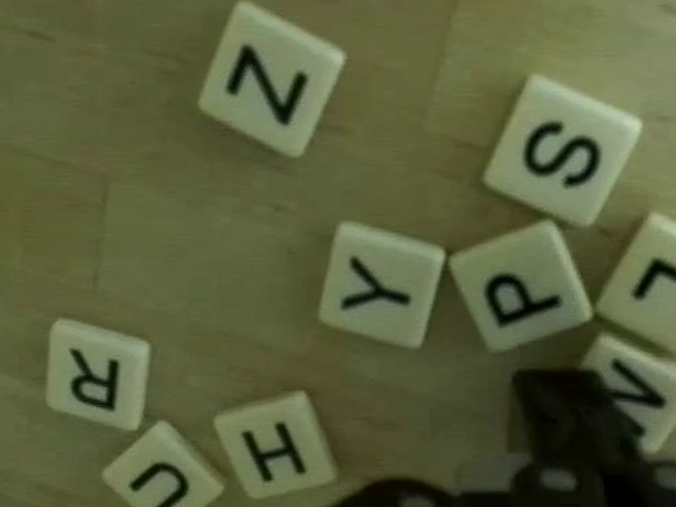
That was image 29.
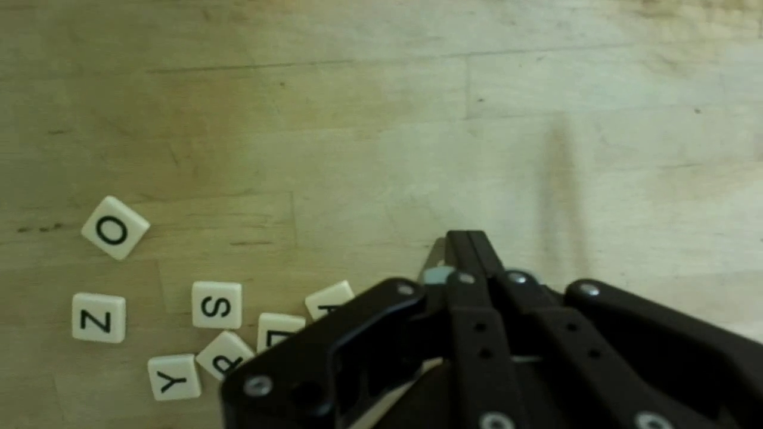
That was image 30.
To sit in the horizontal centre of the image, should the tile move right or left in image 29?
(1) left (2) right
1
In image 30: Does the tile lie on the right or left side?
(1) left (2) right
1
